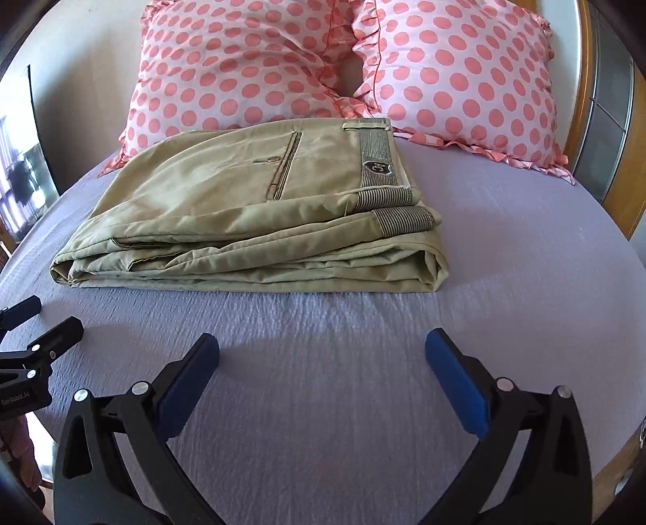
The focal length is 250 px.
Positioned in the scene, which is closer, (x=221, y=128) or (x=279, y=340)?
(x=279, y=340)

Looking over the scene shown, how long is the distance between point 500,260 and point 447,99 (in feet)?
0.85

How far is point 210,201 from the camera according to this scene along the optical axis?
0.16 meters

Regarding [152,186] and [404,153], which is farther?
[404,153]

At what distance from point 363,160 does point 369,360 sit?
165mm

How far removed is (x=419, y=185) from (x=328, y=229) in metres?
0.14

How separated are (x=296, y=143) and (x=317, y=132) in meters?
0.04

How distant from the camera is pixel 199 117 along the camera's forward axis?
310 millimetres

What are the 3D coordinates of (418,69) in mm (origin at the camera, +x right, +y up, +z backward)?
(137, 278, -258)

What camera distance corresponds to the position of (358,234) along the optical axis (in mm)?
127

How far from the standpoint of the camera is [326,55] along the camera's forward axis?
34.8 centimetres

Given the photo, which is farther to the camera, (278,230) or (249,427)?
(278,230)

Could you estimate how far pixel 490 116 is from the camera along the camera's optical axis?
0.26m

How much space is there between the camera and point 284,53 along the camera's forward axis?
0.31 m

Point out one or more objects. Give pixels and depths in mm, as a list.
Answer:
- pants (250, 214): 131 mm

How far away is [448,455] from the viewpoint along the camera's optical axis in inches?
2.83

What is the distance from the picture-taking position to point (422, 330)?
117 millimetres

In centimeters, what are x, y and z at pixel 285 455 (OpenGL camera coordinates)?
(-1.5, -7.9, -7.8)
